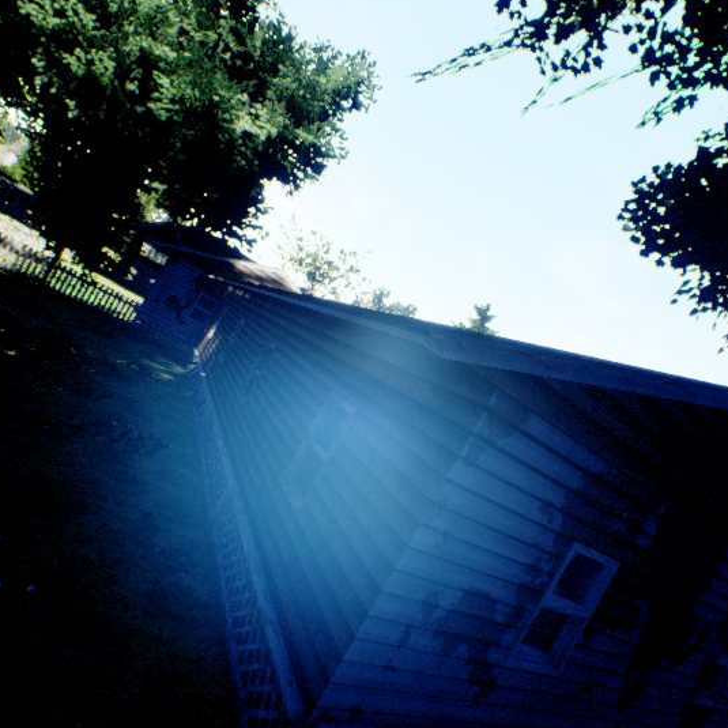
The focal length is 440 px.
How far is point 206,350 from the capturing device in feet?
61.8

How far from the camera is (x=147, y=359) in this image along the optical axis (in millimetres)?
18801

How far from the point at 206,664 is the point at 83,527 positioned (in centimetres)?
284

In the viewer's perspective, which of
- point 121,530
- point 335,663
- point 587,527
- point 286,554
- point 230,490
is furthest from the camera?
point 230,490

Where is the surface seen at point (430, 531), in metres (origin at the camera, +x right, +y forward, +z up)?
(0.61, 3.87, -1.53)

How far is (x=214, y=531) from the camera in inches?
318

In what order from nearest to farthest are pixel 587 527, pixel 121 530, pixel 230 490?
pixel 587 527
pixel 121 530
pixel 230 490

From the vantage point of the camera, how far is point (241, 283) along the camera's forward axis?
10.5 m

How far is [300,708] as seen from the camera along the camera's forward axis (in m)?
3.85

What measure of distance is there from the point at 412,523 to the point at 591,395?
223 centimetres

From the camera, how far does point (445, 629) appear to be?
4209 mm

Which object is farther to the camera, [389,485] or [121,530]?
[121,530]

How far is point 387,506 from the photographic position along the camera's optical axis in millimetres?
4287

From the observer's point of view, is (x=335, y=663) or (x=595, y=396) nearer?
(x=335, y=663)

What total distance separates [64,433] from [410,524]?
8125mm

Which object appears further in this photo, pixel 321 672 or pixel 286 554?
pixel 286 554

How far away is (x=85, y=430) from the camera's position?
30.8 feet

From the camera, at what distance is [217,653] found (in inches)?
215

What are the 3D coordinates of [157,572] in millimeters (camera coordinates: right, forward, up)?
(-3019, 6353, -3060)

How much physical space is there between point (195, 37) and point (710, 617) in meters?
44.9

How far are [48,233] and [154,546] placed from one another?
14.6m

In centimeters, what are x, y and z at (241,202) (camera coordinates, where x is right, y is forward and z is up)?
(-954, 3509, 1262)

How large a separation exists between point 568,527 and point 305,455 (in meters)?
3.75
